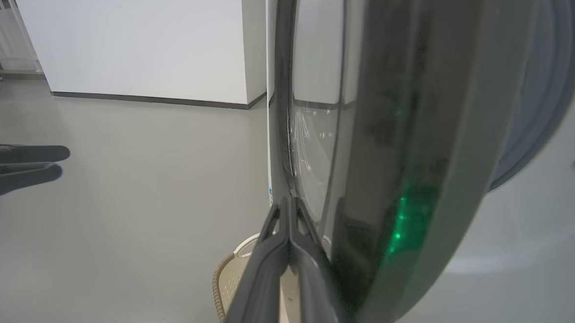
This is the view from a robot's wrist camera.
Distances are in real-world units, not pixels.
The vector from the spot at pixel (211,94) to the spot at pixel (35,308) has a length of 127 centimeters.
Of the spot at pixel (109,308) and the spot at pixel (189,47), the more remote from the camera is the spot at pixel (189,47).
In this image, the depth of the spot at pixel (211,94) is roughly 147 centimeters.
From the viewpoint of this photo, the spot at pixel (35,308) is 43 centimeters away.
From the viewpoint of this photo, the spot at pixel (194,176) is 87 centimeters away.
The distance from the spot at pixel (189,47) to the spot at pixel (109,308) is 134 centimeters.
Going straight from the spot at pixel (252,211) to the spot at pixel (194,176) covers 29 centimeters.
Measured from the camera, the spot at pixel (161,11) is 130 centimeters away.
